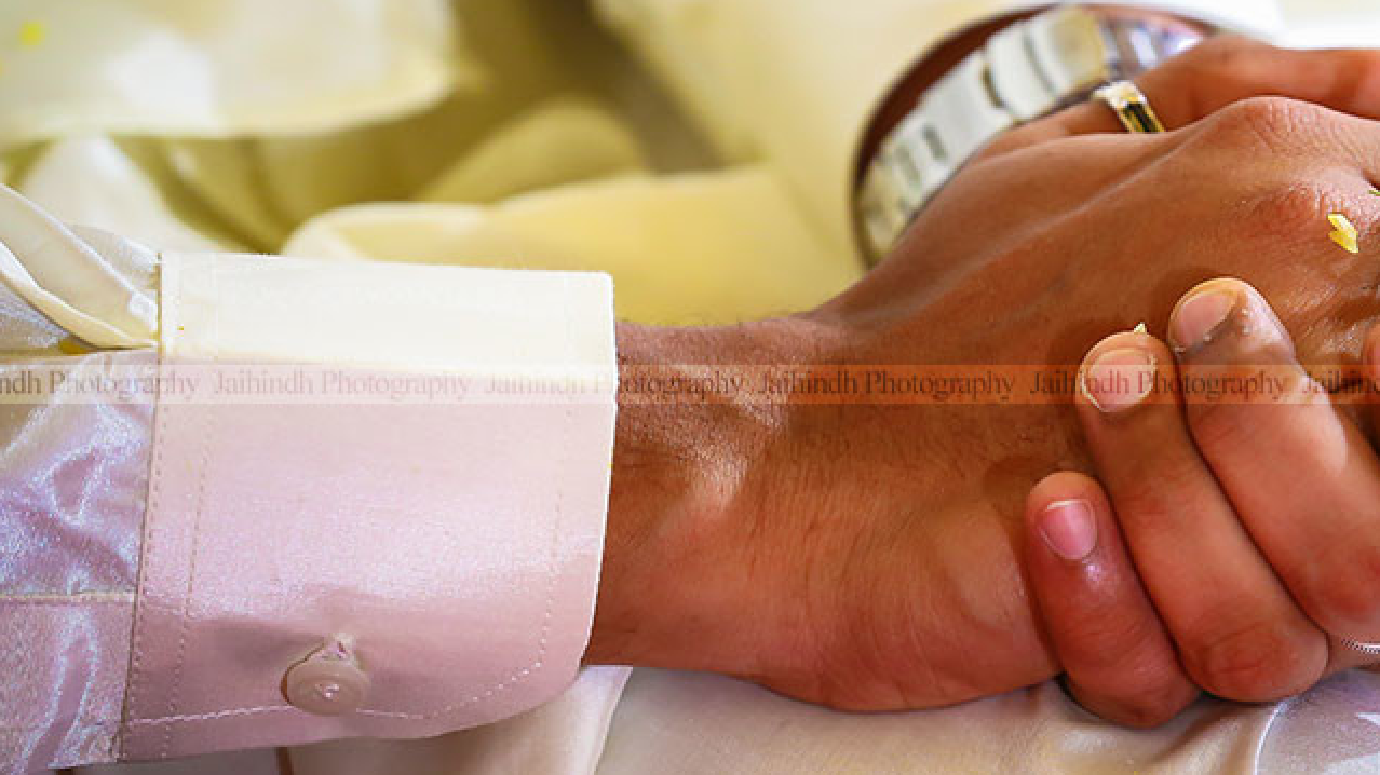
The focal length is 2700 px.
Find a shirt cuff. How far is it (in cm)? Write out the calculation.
Position in the image: (366, 501)
Opposite edges: (158, 756), (543, 275)
Span in pixels = √((543 − 158)² + (756 − 275)²) = 616 px
Actual span ≈ 10.5 cm
Depth = focal length × actual span ÷ span in pixels = 2700 × 10.5 ÷ 616 = 46.0 cm
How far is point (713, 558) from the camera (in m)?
0.476
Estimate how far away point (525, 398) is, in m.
0.464
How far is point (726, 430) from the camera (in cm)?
48.4
